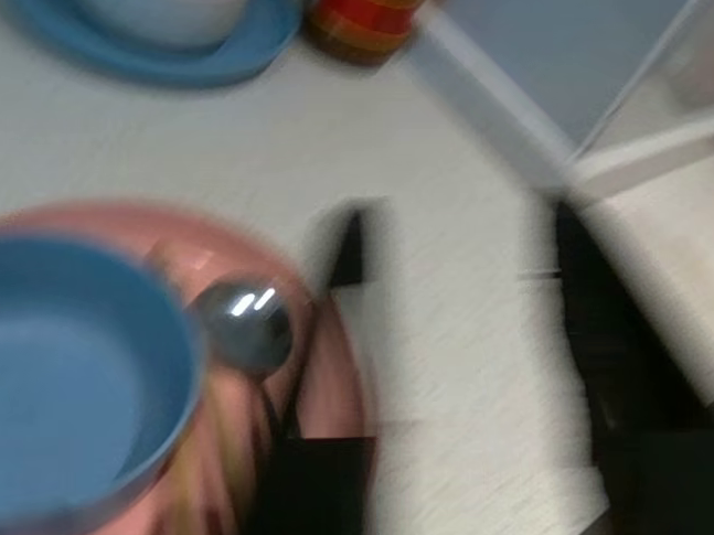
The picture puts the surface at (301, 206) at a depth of 16.4 inches.
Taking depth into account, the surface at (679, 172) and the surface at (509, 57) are 8.8 inches apart.
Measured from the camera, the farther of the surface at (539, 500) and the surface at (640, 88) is the surface at (640, 88).
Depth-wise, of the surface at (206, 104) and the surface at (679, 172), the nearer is the surface at (206, 104).
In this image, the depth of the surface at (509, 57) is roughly 19.3 inches.
